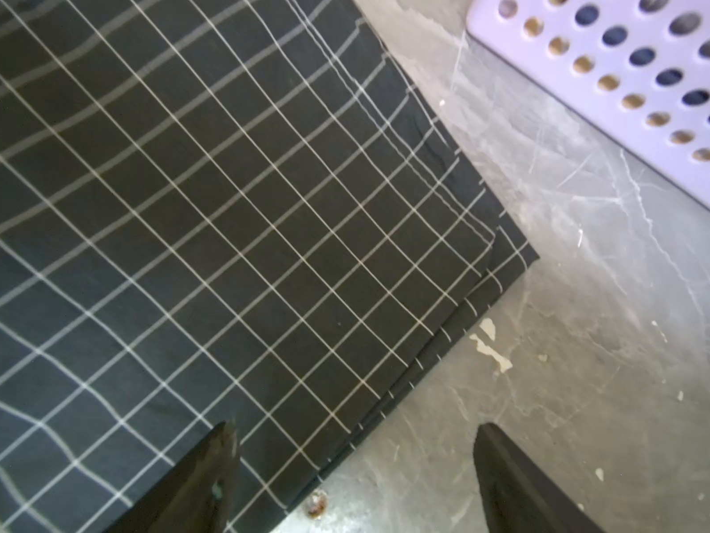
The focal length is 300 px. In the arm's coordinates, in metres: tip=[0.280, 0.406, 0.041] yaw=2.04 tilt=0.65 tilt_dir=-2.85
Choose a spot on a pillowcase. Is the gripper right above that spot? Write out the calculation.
Pillowcase: pixel (193, 207)
Where the gripper would land: (341, 412)
Offset right in the image ≈ -0.063 m
Offset up in the image ≈ 0.077 m
Image right, in the arm's axes = (cos(yaw), sin(yaw)) = (cos(2.04), sin(2.04)) = (-0.452, 0.892)
Image up, in the arm's axes = (-sin(yaw), cos(yaw)) = (-0.892, -0.452)
Move = offset right · image right + offset up · image up = -0.063 · (-0.452, 0.892) + 0.077 · (-0.892, -0.452) = (-0.040, -0.091) m
Goal = tip + move = (0.280, 0.406) + (-0.040, -0.091) = (0.240, 0.315) m
Distance to move = √((-0.040)² + (-0.091)²) = 0.099 m
Lined up (within 0.02 m)? 0.099 ≥ 0.02, so no
